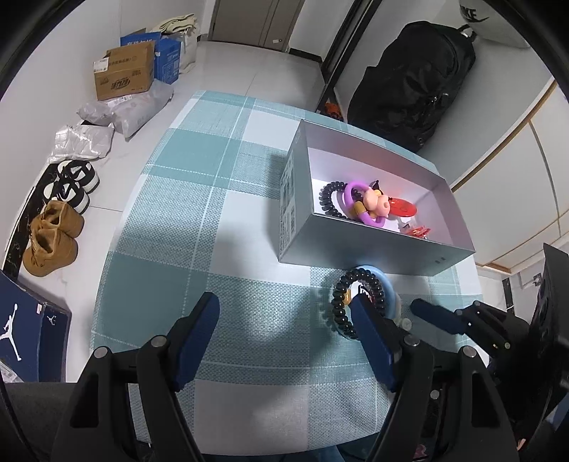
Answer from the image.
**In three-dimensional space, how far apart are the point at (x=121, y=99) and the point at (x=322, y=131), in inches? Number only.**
38.4

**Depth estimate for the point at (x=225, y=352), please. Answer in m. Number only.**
0.121

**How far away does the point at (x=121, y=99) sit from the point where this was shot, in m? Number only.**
0.579

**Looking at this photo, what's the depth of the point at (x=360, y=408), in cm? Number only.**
12.2

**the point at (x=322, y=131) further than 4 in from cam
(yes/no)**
Yes.

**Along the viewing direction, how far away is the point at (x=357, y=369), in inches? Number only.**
5.4

